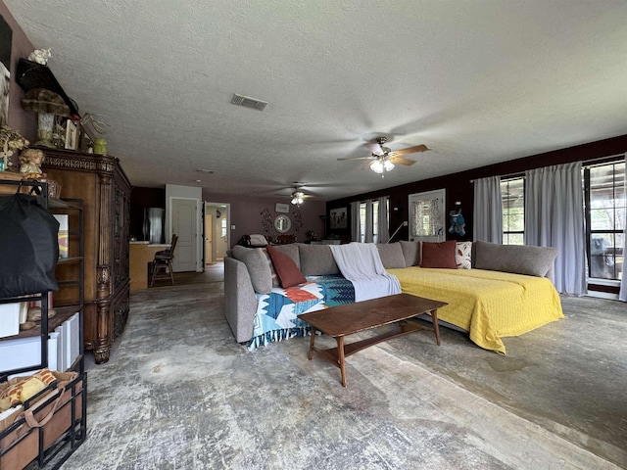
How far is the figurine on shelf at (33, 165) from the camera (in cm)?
139.6
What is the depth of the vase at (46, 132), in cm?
176.6
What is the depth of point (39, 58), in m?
1.546
